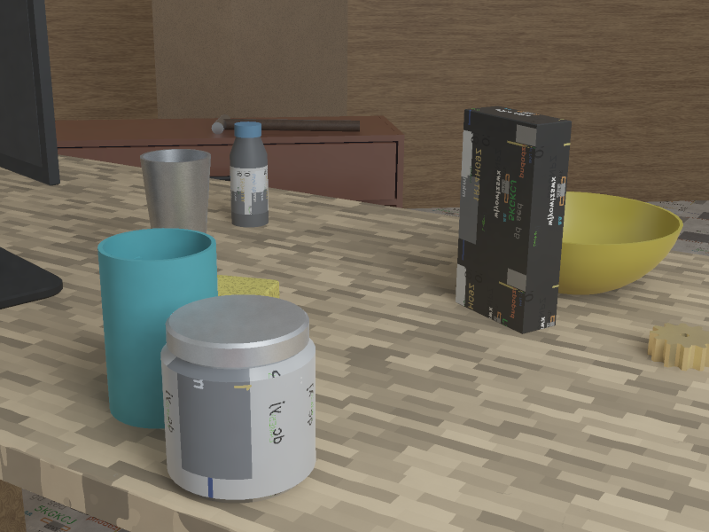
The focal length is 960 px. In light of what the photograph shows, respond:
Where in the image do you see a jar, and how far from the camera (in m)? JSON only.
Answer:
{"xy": [239, 397], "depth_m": 0.520}

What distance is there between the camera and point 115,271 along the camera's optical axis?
1.979 feet

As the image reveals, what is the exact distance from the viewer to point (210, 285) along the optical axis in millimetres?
626

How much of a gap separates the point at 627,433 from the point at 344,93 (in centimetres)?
225.6

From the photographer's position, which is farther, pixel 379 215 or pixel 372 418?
pixel 379 215

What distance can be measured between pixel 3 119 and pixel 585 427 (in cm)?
46.4

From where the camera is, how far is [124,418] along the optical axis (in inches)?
25.01

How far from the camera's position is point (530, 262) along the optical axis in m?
0.775

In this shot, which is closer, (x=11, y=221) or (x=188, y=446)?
(x=188, y=446)

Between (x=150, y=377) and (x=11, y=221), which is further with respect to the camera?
(x=11, y=221)

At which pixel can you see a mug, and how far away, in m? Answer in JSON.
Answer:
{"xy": [147, 310], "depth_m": 0.605}

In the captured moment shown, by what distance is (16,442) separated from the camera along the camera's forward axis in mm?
612

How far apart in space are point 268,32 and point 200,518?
80.20 inches

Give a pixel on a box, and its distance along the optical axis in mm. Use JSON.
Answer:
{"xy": [512, 215], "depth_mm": 779}

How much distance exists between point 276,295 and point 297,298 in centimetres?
4.0

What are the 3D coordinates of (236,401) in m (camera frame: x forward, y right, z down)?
(0.520, -0.064, 0.073)

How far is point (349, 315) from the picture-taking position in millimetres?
831

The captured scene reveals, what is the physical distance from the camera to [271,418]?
0.530 meters

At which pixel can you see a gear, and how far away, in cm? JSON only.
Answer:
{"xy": [680, 346], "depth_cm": 72.9}

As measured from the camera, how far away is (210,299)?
1.907ft

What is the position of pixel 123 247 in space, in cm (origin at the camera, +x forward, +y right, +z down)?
(65.4, -15.7, -1.2)
